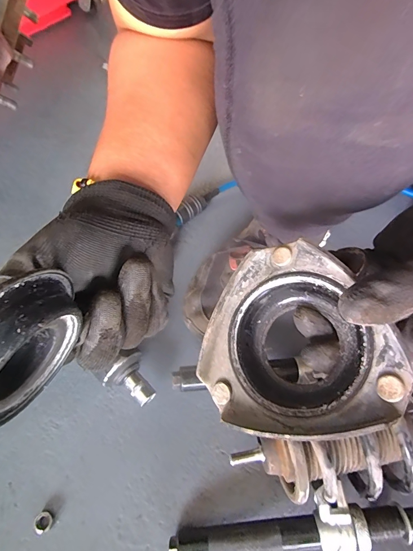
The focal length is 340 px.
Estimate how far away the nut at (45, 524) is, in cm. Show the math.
Endpoints: (42, 510), (42, 534)
True span: about 2.7 cm
Apparent span = 534 - 510 = 24 px
Distance from the camera = focal length * true span / apparent span = 340 * 2.7 / 24 = 38.3 cm
